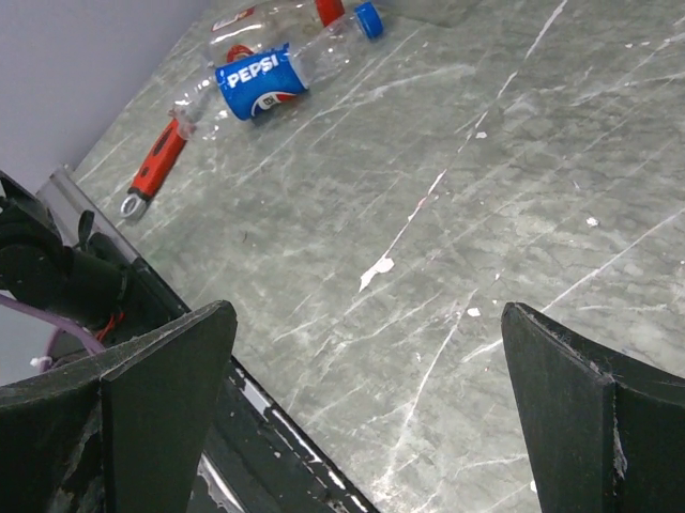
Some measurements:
Looking through the camera, the marble-patterned table at (620, 160) is about 28.7 centimeters away.
Relative to the camera, the surface at (270, 422) sits at a depth of 34.3 centimeters.
Of the two, the surface at (670, 80) and the surface at (49, 310), the farther is the surface at (49, 310).
The real-world distance between the surface at (613, 403) and the surface at (670, 80) is approximately 31.4 centimeters.
